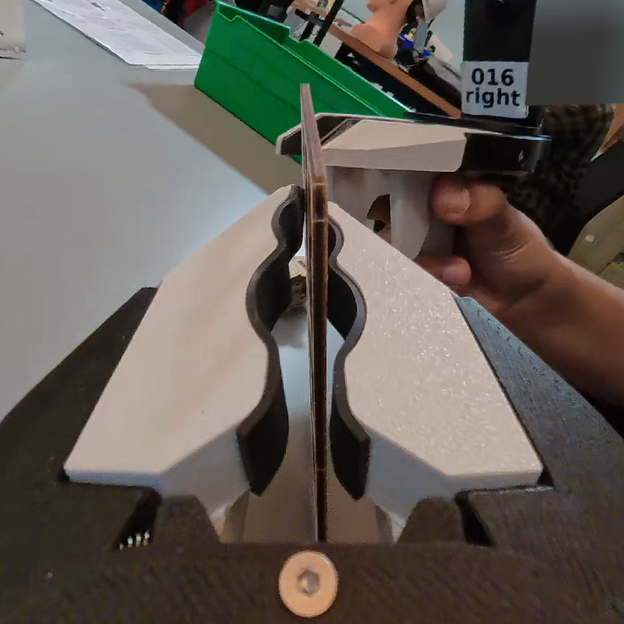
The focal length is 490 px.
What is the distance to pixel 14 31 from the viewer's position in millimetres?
380

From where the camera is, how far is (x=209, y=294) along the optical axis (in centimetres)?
9.5

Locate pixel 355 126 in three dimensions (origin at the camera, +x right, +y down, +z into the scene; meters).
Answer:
(0.016, -0.067, 0.166)

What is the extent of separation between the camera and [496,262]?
0.839 ft

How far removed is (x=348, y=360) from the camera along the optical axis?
0.272ft

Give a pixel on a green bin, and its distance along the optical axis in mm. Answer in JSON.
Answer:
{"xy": [269, 66], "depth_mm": 532}

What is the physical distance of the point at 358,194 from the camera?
0.712 feet

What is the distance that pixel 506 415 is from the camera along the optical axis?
74mm

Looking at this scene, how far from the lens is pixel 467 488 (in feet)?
0.219

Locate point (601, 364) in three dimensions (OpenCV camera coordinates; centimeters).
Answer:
(17.8, 2.8, 30.9)

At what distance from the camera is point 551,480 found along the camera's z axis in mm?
67

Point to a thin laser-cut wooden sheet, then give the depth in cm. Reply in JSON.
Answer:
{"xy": [315, 359], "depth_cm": 13.6}

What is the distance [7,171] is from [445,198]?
0.252 metres

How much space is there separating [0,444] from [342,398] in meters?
0.048
